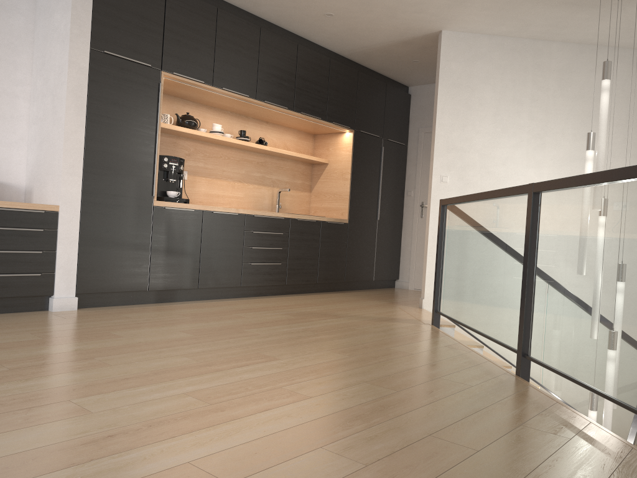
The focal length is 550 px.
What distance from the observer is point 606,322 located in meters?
2.19

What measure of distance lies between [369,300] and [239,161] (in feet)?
6.64

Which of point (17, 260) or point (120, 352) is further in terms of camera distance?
point (17, 260)

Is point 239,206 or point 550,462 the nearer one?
point 550,462

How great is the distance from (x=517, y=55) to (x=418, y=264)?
2.88 metres

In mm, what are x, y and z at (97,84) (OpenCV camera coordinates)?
(-1624, -1130, 4051)

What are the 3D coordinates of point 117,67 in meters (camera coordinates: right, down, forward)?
(-1.51, -1.29, 4.17)

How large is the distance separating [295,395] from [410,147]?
18.3 feet

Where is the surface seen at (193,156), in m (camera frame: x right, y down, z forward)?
(-1.23, -0.82, 5.46)

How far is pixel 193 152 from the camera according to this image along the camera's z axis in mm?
5449

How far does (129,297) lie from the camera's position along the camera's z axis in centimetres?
441

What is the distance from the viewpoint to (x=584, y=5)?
4579 millimetres

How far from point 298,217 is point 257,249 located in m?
0.66

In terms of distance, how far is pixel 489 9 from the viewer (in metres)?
4.79

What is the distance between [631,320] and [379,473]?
1144 mm

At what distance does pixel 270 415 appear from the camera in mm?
2013

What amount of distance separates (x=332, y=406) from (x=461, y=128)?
3864 mm

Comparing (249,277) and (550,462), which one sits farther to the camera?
(249,277)

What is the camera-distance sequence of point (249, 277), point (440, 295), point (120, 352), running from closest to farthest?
point (120, 352) → point (440, 295) → point (249, 277)

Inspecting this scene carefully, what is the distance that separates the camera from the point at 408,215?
734cm

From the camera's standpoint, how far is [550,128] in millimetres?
5433

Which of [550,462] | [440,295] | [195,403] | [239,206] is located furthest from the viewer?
[239,206]

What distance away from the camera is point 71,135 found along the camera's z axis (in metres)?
3.92
